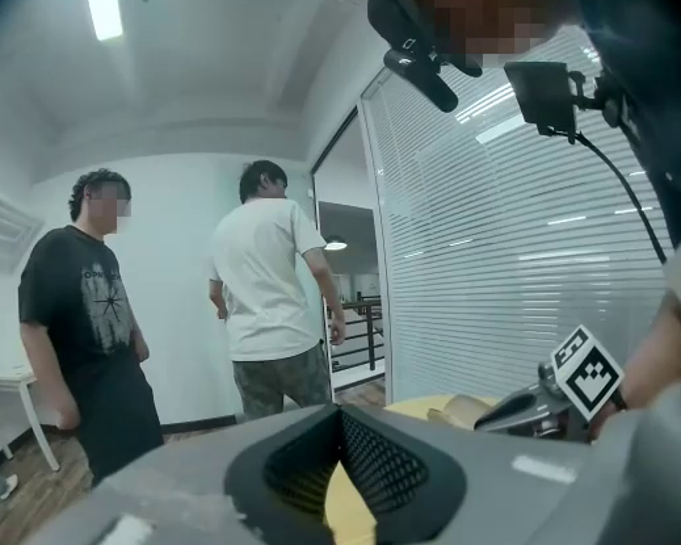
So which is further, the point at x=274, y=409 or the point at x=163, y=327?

The point at x=163, y=327.

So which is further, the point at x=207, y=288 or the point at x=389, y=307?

The point at x=207, y=288.

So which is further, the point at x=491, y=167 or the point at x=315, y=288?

The point at x=315, y=288.

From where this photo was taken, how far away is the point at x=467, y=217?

652 mm.

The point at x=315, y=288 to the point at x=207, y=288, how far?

905 mm.

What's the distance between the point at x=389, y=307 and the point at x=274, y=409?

707 mm.

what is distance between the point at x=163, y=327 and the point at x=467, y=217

1987 mm.

